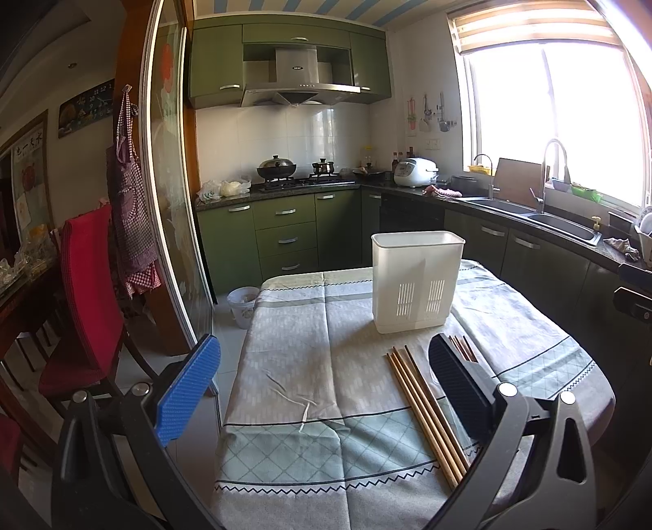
[INFO] the surface at <362, 309> z-depth: 0.48 metres
[INFO] camera depth of the surface at <321, 125>: 2.16 metres
[INFO] camera-to-surface at <431, 290> distance: 0.37 metres
[INFO] the surface at <408, 170> or the surface at <526, 172> farther away: the surface at <408, 170>
